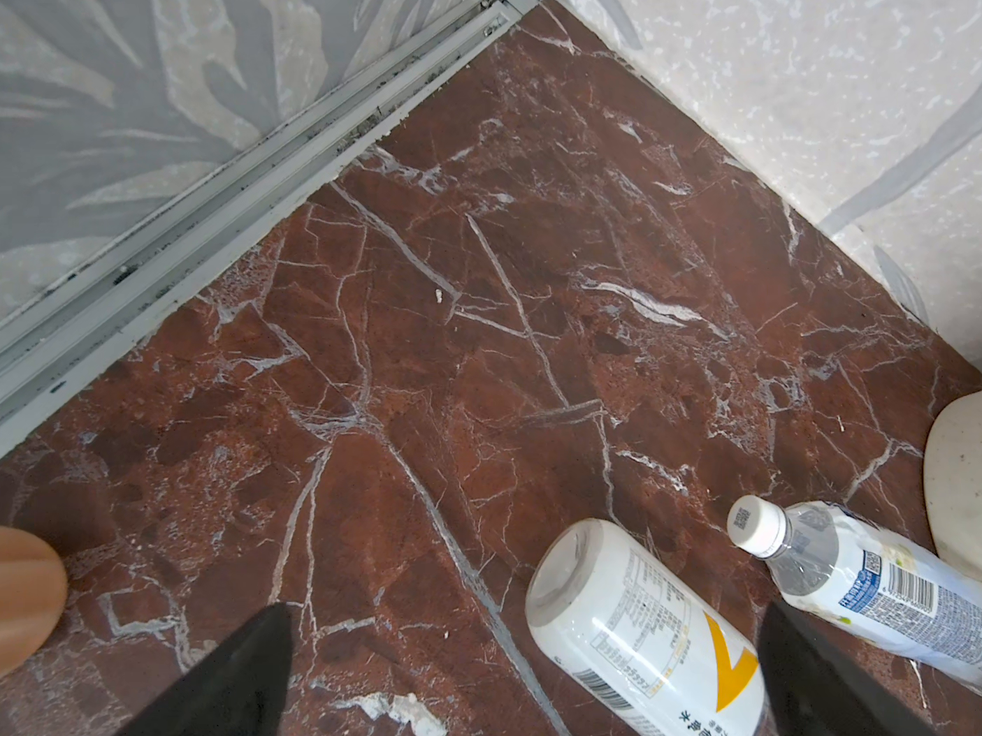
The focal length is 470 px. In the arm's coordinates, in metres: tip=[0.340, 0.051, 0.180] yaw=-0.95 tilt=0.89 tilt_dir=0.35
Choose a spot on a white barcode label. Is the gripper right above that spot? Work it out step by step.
White barcode label: at (593, 683)
Spot straight below the gripper: (417, 594)
Gap right in the picture ≈ 0.074 m
Gap up in the picture ≈ -0.034 m
Picture right, in the arm's axes = (cos(yaw), sin(yaw)) = (cos(-0.95), sin(-0.95)) = (0.582, -0.813)
Picture up, in the arm's axes = (-sin(yaw), cos(yaw)) = (0.813, 0.582)
Move = gap right · picture right + gap up · picture up = 0.074 · (0.582, -0.813) + (-0.034) · (0.813, 0.582) = (0.015, -0.080) m
New position = tip + move = (0.340, 0.051) + (0.015, -0.080) = (0.355, -0.029) m
Length of the move = √(0.015² + (-0.080)²) = 0.081 m
Lined up (within 0.02 m)? 0.081 ≥ 0.02, so no
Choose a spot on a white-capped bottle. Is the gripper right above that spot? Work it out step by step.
White-capped bottle: at (850, 572)
Spot straight below the gripper: (417, 594)
Gap right in the picture ≈ 0.229 m
Gap up in the picture ≈ 0.008 m
Picture right, in the arm's axes = (cos(yaw), sin(yaw)) = (cos(-0.95), sin(-0.95)) = (0.582, -0.813)
Picture up, in the arm's axes = (-sin(yaw), cos(yaw)) = (0.813, 0.582)
Move = gap right · picture right + gap up · picture up = 0.229 · (0.582, -0.813) + 0.008 · (0.813, 0.582) = (0.140, -0.182) m
New position = tip + move = (0.340, 0.051) + (0.140, -0.182) = (0.480, -0.131) m
Length of the move = √(0.140² + (-0.182)²) = 0.230 m
Lined up (within 0.02 m)? 0.230 ≥ 0.02, so no
